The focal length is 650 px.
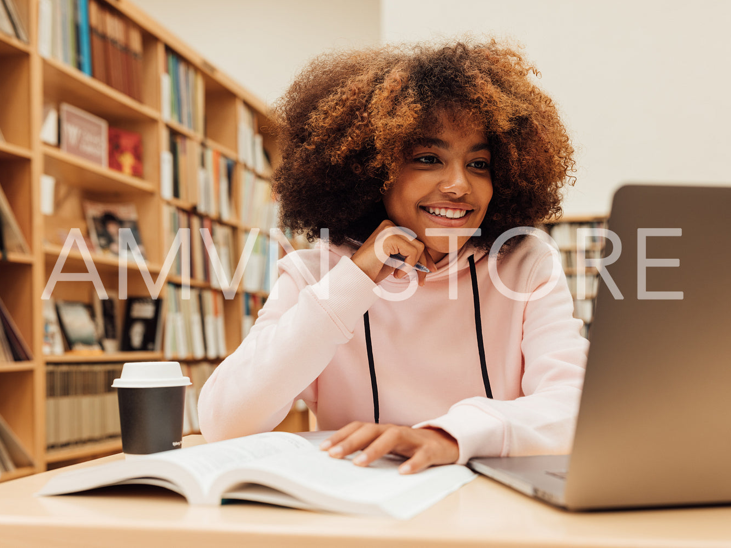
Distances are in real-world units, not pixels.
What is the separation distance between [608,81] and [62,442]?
436cm

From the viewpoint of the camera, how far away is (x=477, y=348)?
1.20m

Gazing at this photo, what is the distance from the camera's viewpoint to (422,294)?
123 cm

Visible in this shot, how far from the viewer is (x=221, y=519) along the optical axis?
0.43m

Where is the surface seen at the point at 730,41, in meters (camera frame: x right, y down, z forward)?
(2.62, -1.67, 4.66)

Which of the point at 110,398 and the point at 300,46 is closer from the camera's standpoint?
the point at 110,398

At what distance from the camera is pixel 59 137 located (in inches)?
106

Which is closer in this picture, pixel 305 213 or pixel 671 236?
pixel 671 236

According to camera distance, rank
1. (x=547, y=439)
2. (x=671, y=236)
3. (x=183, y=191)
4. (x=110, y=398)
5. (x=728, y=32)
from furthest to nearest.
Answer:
(x=728, y=32)
(x=183, y=191)
(x=110, y=398)
(x=547, y=439)
(x=671, y=236)

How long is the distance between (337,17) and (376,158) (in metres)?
4.53

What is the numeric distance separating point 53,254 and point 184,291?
0.89 meters

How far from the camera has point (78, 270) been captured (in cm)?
282

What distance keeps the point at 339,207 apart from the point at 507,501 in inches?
33.7

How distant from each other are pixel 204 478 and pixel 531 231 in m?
0.96

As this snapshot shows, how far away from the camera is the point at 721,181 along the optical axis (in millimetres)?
4640

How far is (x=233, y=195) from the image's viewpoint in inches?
154

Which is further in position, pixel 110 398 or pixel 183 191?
pixel 183 191

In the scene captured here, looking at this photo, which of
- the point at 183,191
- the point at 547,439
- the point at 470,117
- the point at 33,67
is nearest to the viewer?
the point at 547,439

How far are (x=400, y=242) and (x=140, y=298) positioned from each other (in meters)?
2.33

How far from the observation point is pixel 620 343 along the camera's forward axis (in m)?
0.41

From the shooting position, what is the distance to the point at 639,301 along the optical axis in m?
0.41

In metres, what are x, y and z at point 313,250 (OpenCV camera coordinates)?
(-0.10, -0.05, 1.30)

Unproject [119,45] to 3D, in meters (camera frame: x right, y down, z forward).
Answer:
(-1.10, -1.03, 2.94)
